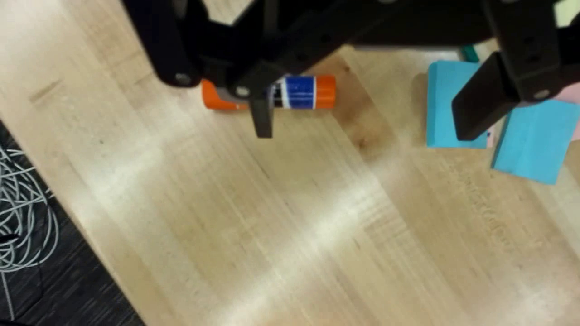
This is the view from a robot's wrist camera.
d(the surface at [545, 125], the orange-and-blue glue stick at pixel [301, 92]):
16.8 cm
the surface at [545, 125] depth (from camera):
22.7 cm
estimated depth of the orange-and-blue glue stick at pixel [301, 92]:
21.5 cm
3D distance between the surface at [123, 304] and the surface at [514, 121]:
109.4 cm
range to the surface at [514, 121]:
22.8 cm
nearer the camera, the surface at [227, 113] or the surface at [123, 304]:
The surface at [227, 113]
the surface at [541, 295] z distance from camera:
23.5 cm
